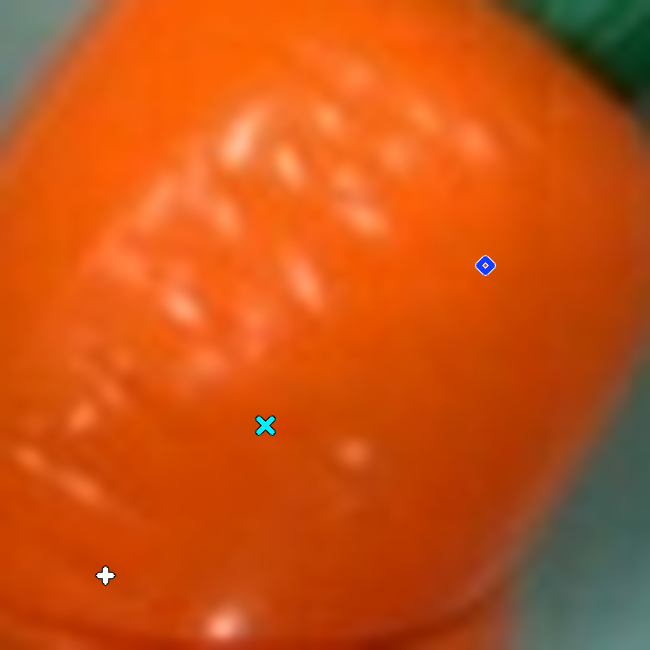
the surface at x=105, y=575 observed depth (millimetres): 73
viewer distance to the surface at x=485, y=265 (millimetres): 71
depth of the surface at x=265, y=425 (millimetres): 71
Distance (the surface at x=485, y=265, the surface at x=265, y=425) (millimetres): 13
